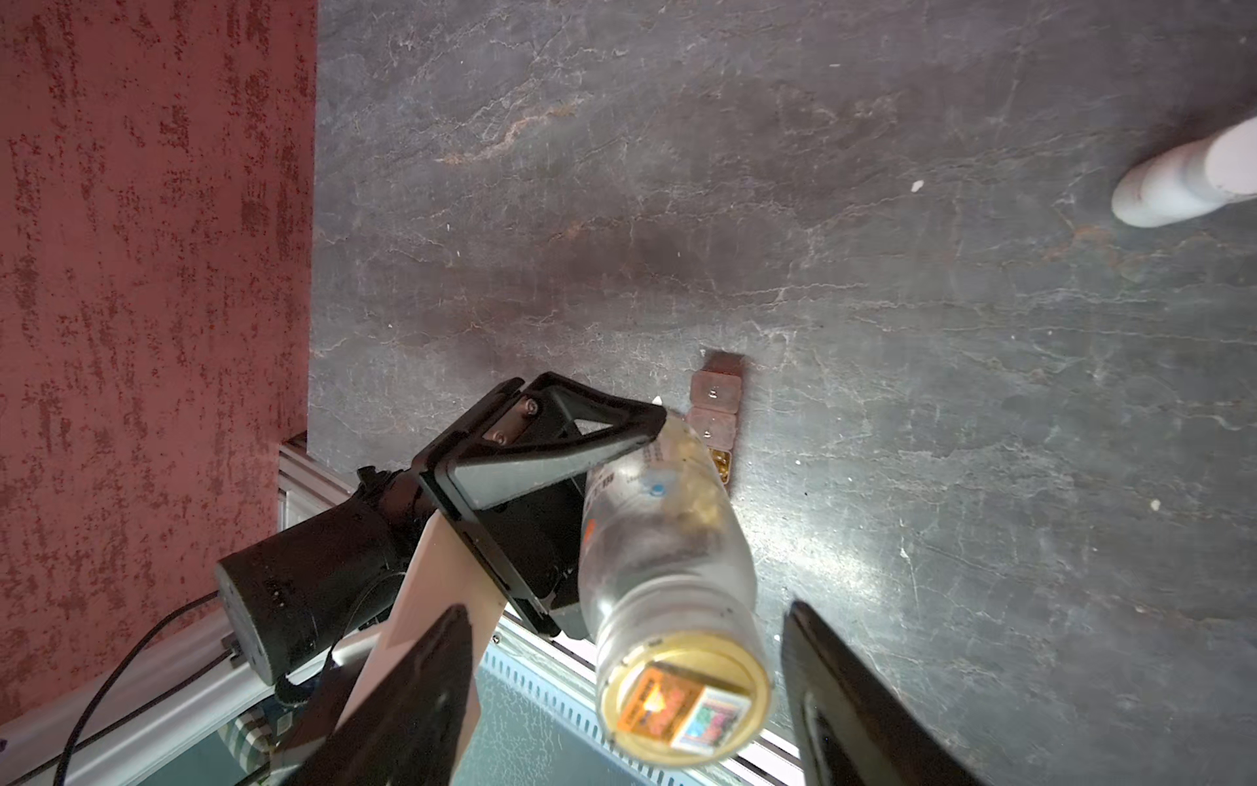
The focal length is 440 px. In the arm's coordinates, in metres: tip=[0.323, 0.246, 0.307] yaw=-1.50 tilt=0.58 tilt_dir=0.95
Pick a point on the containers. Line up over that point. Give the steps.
Containers: at (714, 408)
Where the gripper would land: (618, 631)
Error right in the picture ≈ -0.048 m (as if seen from straight overhead; perspective puts the point's pixel right of the landing spot)
Error up in the picture ≈ 0.001 m
Picture right, in the arm's axes = (cos(yaw), sin(yaw)) = (cos(-1.50), sin(-1.50)) = (0.071, -0.997)
Picture up, in the arm's axes = (-sin(yaw), cos(yaw)) = (0.997, 0.071)
Move = error right × picture right + error up × picture up = -0.048 × (0.071, -0.997) + 0.001 × (0.997, 0.071) = (-0.002, 0.048) m
Goal = tip + move = (0.323, 0.246) + (-0.002, 0.048) = (0.321, 0.294) m
Length of the move = √((-0.002)² + 0.048²) = 0.048 m
Lined up before the move (within 0.02 m)? 0.048 ≥ 0.02, so no
